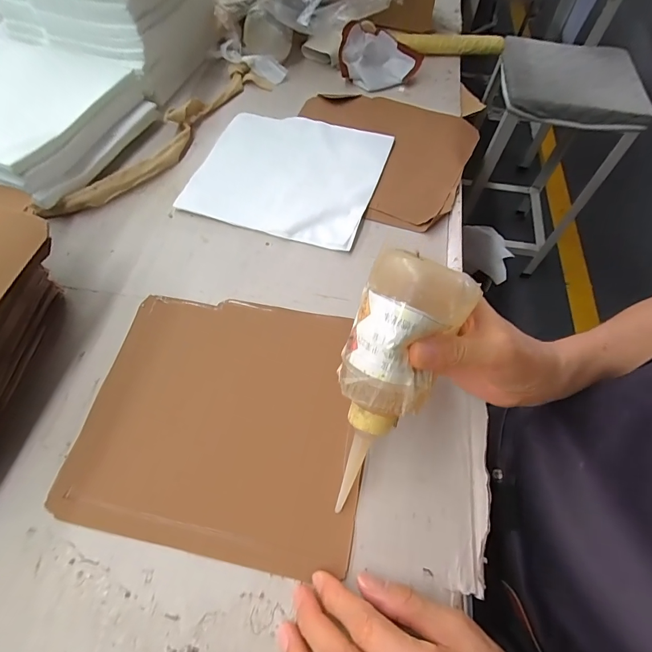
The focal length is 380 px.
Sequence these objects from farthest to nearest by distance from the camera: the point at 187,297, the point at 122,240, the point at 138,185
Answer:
the point at 138,185
the point at 122,240
the point at 187,297

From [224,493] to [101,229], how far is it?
0.309 meters

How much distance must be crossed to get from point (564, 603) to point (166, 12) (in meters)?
0.744

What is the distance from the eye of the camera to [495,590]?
33.8cm

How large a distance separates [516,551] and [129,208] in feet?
1.649

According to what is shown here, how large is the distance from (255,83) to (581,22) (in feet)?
5.517

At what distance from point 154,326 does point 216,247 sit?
0.103m

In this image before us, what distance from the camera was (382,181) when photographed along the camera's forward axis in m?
0.441

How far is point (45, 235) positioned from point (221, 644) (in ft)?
1.043

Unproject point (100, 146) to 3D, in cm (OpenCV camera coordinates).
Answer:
(-27.6, -22.0, 46.4)

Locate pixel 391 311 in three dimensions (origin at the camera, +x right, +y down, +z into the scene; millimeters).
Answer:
(35, -8, 205)

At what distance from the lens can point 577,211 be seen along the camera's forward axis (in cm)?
111.2

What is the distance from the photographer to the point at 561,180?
1.363 m

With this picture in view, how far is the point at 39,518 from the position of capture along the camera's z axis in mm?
269

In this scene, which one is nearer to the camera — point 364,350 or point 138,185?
point 364,350

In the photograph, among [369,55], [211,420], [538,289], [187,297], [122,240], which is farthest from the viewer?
[538,289]

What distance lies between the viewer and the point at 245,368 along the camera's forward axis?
1.096ft

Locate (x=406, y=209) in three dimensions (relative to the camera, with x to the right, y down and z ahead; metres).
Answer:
(0.087, -0.127, 0.413)

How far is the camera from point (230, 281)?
14.54 inches

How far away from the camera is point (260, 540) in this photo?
0.261m

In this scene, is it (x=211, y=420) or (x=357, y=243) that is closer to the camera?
(x=211, y=420)

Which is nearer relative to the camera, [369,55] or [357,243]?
[357,243]

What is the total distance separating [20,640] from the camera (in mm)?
237
